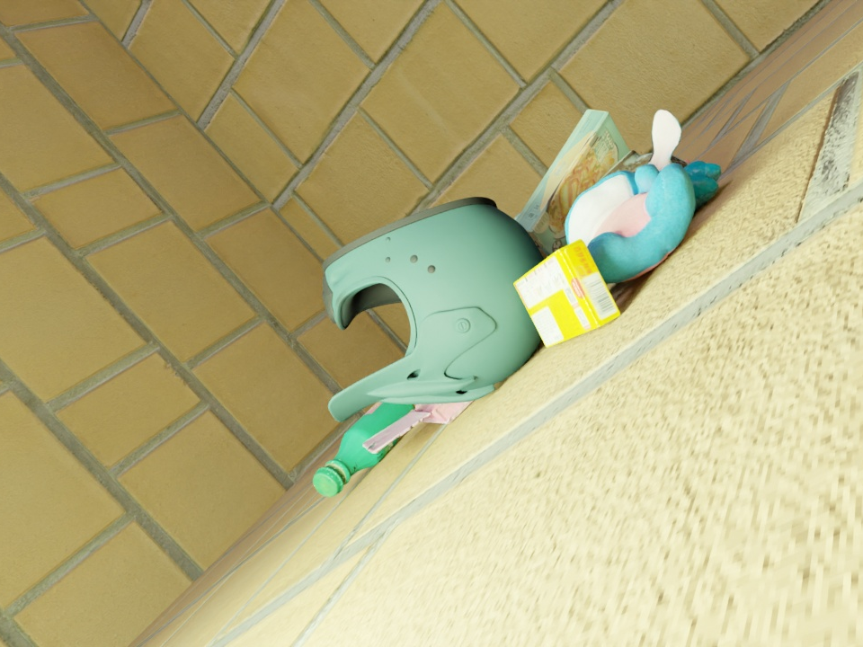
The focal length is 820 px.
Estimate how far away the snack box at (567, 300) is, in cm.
76.9
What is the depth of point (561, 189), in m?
1.07
